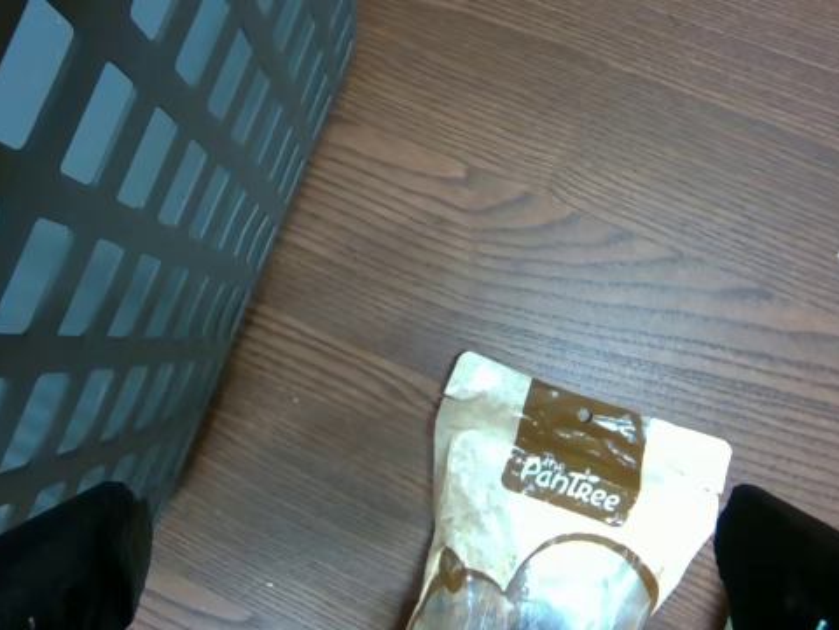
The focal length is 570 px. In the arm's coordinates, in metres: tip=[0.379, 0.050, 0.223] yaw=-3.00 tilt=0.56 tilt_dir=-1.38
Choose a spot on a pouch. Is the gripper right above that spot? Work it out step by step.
Pouch: pixel (577, 508)
Where the gripper would land: (425, 416)
Error right in the image ≈ 0.081 m
Error up in the image ≈ -0.047 m
Image right, in the arm's axes = (cos(yaw), sin(yaw)) = (cos(-3.00), sin(-3.00)) = (-0.990, -0.141)
Image up, in the arm's axes = (-sin(yaw), cos(yaw)) = (0.141, -0.990)
Move = error right * image right + error up * image up = 0.081 * (-0.990, -0.141) + (-0.047) * (0.141, -0.990) = (-0.087, 0.035) m
Target = tip + move = (0.379, 0.050) + (-0.087, 0.035) = (0.292, 0.085) m
Length of the move = sqrt((-0.087)^2 + 0.035^2) = 0.094 m
Lined up (within 0.02 m)? 0.094 >= 0.02, so no
